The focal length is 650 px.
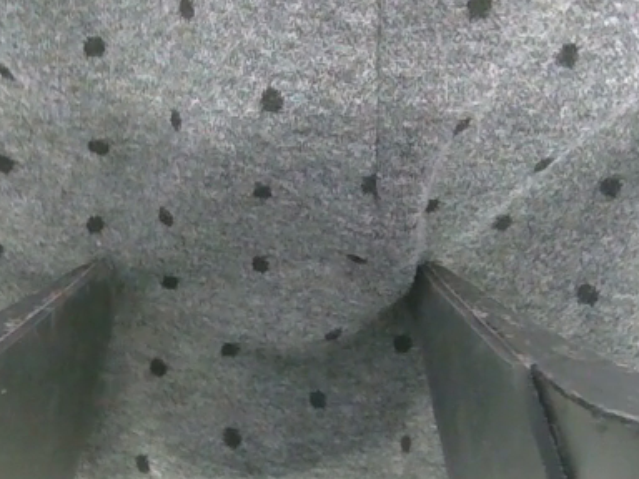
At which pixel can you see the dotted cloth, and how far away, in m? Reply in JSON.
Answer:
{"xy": [282, 47], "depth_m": 0.115}

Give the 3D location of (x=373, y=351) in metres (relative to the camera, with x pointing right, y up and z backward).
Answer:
(0.011, -0.024, -0.140)

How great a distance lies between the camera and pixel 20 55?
118 millimetres

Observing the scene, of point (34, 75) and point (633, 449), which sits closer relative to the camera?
point (633, 449)

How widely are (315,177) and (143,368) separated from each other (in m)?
0.06

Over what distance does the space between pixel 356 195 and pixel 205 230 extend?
0.101ft

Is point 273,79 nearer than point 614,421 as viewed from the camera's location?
No

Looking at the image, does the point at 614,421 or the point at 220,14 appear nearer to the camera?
the point at 614,421

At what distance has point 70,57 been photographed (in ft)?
0.39

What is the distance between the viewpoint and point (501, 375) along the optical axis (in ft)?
0.35

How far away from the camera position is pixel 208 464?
14.3cm

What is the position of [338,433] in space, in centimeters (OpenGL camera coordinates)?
(0.4, -4.2, -14.3)

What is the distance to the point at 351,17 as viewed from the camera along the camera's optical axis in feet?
0.37

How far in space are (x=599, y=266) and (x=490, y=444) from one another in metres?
0.04

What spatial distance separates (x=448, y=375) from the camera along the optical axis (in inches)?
5.21

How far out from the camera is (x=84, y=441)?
13.3cm

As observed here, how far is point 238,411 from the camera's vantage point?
0.14m

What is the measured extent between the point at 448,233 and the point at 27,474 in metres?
0.09
